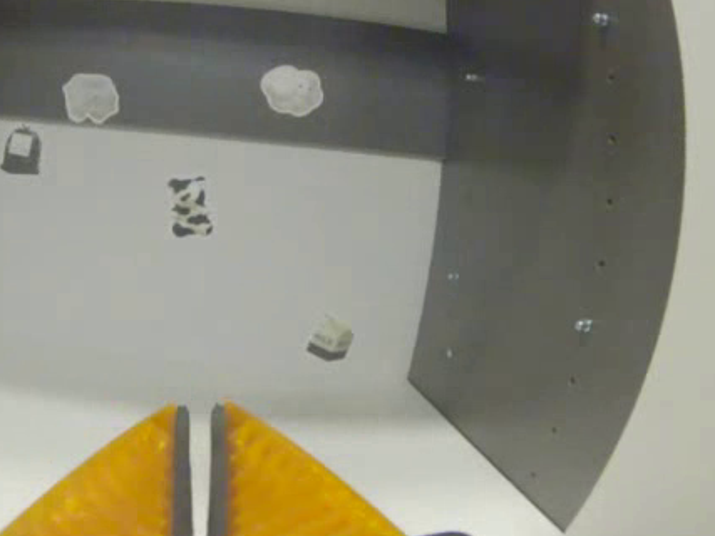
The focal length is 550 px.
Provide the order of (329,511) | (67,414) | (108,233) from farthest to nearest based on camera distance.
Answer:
1. (108,233)
2. (67,414)
3. (329,511)

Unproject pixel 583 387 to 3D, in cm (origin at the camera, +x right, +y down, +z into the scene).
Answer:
(10.9, 6.5, 23.3)

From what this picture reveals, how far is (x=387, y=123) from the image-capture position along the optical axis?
0.429 m

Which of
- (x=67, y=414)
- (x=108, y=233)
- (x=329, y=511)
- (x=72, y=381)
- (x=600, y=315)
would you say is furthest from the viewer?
(x=108, y=233)

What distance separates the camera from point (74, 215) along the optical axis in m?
0.376

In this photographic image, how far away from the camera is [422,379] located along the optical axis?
434mm

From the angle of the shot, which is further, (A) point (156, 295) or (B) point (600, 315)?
(A) point (156, 295)

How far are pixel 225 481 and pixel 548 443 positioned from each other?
0.641 feet

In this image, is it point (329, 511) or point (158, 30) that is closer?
point (329, 511)

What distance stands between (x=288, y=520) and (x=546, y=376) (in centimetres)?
20.3

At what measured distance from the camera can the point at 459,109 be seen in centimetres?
41.0

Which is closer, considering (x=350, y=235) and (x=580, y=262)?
(x=580, y=262)

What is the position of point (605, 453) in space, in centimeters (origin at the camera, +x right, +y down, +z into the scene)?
(11.2, 9.1, 20.2)

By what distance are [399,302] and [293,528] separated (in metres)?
0.367

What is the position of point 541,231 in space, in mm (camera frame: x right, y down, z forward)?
(105, -19, 290)

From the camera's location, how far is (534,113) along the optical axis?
299 mm

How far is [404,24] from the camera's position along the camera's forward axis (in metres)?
0.419

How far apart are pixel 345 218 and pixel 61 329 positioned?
0.255m

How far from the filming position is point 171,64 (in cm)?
37.7

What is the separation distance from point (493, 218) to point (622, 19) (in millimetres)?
172

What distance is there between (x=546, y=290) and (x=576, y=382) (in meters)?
0.062

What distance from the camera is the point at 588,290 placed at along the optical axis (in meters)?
0.242

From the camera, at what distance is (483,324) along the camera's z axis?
1.148 ft
